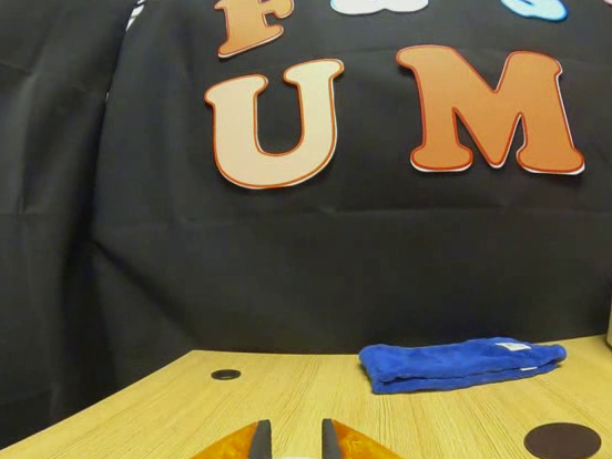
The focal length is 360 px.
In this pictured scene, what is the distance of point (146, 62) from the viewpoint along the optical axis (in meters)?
0.853

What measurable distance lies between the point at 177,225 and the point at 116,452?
1.893 feet

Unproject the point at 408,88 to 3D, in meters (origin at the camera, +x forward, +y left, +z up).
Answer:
(0.685, -0.219, 0.348)

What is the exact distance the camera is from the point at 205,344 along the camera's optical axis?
2.476 feet

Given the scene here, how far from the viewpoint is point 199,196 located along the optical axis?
77.6 centimetres

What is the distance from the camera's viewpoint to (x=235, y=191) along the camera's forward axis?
0.755 meters

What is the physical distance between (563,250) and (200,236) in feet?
2.577

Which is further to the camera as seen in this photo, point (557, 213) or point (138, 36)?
point (138, 36)

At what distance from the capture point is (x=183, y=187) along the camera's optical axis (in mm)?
788

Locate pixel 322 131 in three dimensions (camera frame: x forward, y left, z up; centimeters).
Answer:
(72.4, -3.5, 23.6)

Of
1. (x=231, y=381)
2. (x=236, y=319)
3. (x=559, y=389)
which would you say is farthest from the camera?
(x=236, y=319)

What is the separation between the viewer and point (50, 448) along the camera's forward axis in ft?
0.891

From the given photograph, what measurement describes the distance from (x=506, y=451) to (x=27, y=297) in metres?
0.832

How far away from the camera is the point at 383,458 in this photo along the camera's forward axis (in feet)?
0.317

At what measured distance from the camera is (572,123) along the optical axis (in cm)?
59.1

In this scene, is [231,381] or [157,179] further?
[157,179]

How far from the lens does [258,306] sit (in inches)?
28.70

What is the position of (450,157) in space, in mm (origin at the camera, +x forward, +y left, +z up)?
(654, -286, 167)

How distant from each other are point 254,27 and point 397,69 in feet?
1.324

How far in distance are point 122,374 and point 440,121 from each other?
103.6 centimetres

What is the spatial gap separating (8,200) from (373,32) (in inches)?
34.86

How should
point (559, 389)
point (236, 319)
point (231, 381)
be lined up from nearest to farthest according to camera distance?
point (559, 389) → point (231, 381) → point (236, 319)

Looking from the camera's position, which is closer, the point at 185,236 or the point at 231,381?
the point at 231,381
